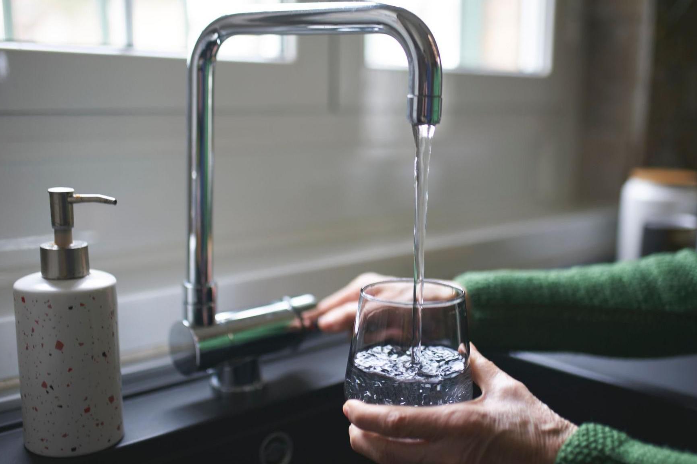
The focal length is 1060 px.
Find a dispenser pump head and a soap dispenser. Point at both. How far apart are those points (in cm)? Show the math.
Dispenser pump head: at (63, 243), depth ≈ 76.5 cm
Soap dispenser: at (67, 343), depth ≈ 75.6 cm
Offset in the image plane ≈ 7.1 cm
Depth offset = 76.5 − 75.6 = 0.9 cm
Total distance = √(offset in the image plane² + depth offset²) = √(7.1² + 0.9²) = 7.2 cm
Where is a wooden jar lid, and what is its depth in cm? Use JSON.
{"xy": [668, 176], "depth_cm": 129.6}
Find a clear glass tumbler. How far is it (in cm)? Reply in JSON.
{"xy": [396, 345], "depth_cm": 74.4}
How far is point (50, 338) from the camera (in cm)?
75.3
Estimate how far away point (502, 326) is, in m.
0.993
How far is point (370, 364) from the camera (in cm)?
74.1
